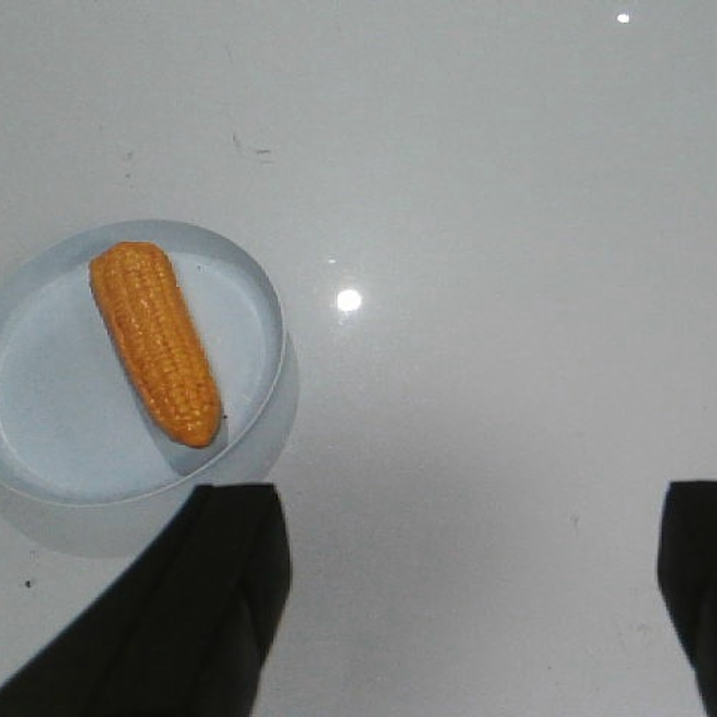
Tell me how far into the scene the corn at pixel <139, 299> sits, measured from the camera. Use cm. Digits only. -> 41
